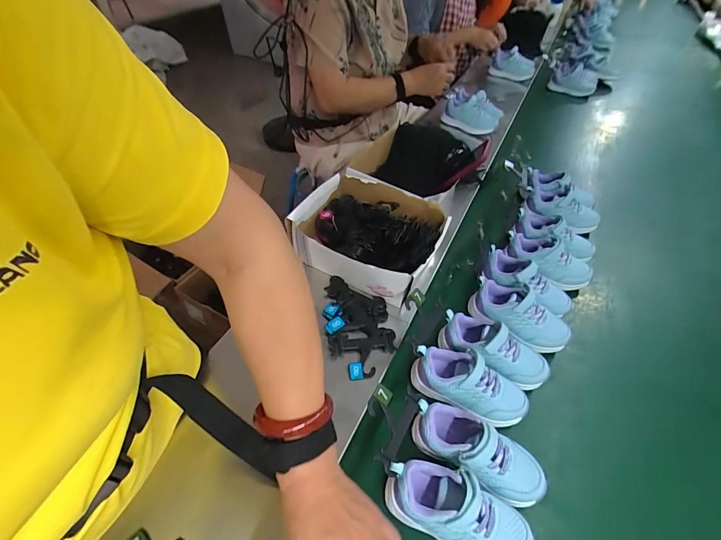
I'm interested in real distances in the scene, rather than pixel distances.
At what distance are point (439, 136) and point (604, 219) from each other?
415 millimetres

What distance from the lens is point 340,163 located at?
1.063 m

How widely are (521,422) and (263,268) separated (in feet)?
1.439

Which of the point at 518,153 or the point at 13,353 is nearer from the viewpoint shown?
the point at 13,353

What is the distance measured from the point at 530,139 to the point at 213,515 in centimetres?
131.9

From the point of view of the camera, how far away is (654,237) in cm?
78.1

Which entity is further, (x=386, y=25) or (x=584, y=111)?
(x=584, y=111)

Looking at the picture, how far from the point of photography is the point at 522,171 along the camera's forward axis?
0.819 m

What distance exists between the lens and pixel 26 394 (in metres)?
0.158

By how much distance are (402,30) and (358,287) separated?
2.684ft

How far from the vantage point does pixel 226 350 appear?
529mm

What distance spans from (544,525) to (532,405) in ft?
0.480

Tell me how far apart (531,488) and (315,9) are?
1011 millimetres

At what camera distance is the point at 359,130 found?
103.8cm

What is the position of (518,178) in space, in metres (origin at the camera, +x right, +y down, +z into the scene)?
(0.363, -0.210, 0.817)

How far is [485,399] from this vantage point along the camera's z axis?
48.5cm

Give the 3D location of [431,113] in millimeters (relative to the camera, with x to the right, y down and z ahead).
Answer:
(219, -482, 1096)

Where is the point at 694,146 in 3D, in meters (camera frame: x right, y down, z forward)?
(1.078, -0.400, 1.150)

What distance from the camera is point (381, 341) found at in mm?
547

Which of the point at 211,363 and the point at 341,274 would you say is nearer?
the point at 211,363

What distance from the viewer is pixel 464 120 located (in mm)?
966

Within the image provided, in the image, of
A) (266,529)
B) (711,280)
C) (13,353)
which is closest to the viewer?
(13,353)

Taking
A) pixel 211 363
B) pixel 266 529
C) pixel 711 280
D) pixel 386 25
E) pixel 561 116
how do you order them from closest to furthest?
pixel 266 529, pixel 211 363, pixel 711 280, pixel 386 25, pixel 561 116
